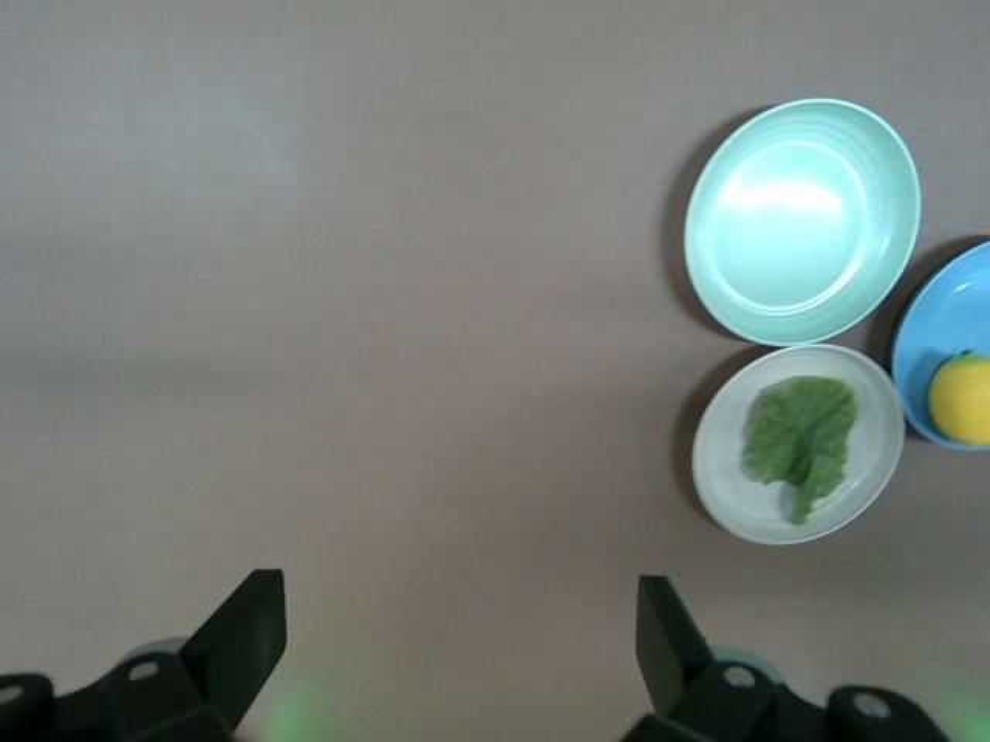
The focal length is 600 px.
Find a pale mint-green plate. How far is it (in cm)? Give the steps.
Position in the image: (806, 201)
Edges: (711, 313), (893, 130)
Span in the image = √((893 − 711)² + (313 − 130)²) = 258 px
True span ≈ 19.9 cm
Distance from the camera = focal length × true span / span in the image = 600 × 19.9 / 258 = 46.3 cm
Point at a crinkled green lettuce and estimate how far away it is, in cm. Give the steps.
Position in the image: (802, 421)
Edges: (747, 437), (846, 457)
Span in the image = √((846 − 747)² + (457 − 437)²) = 101 px
True span ≈ 9.7 cm
Distance from the camera = focal length × true span / span in the image = 600 × 9.7 / 101 = 57.6 cm
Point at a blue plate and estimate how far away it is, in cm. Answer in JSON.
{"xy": [947, 317], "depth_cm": 54.0}
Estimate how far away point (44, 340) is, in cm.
50.1
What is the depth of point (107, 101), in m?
0.455
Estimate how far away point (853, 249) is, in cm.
51.7
